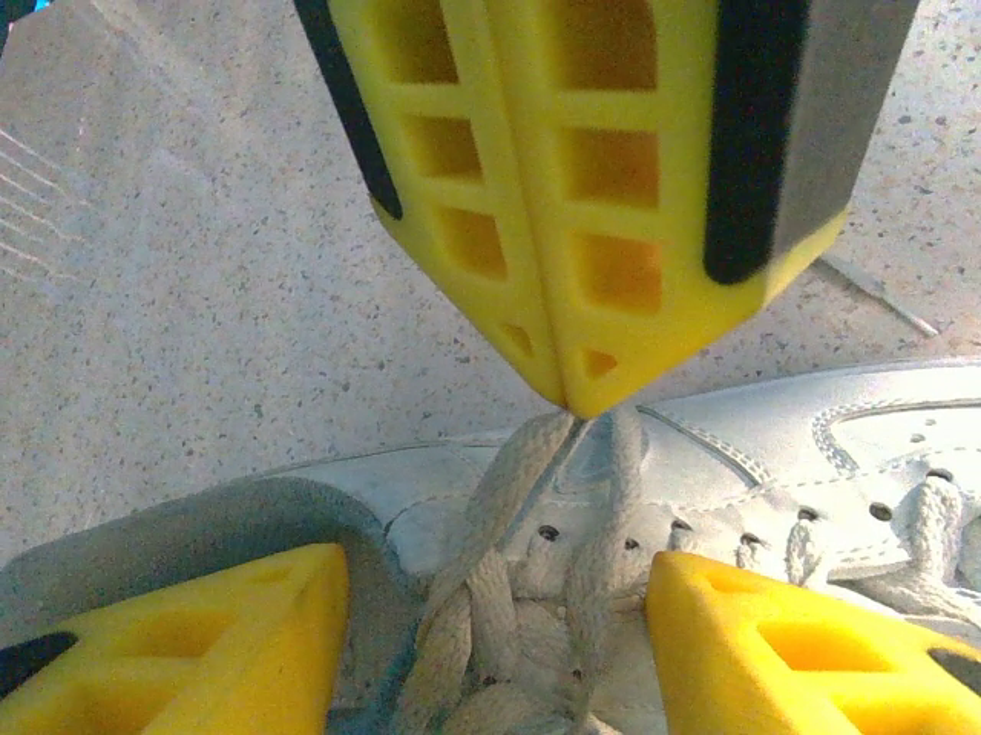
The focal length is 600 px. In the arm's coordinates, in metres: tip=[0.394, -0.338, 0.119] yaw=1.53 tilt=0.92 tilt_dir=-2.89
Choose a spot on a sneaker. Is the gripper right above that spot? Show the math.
Sneaker: pixel (501, 547)
Where the gripper would land: (498, 585)
Error right in the picture: about 0.001 m
Error up in the picture: about 0.006 m
Picture right, in the arm's axes = (cos(yaw), sin(yaw)) = (cos(1.53), sin(1.53)) = (0.041, 0.999)
Picture up, in the arm's axes = (-sin(yaw), cos(yaw)) = (-0.999, 0.041)
Move = error right * picture right + error up * picture up = 0.001 * (0.041, 0.999) + 0.006 * (-0.999, 0.041) = (-0.006, 0.001) m
Target = tip + move = (0.394, -0.338) + (-0.006, 0.001) = (0.388, -0.337) m
Length of the move = sqrt((-0.006)^2 + 0.001^2) = 0.006 m
Lined up (within 0.02 m)? 0.006 < 0.02, so yes
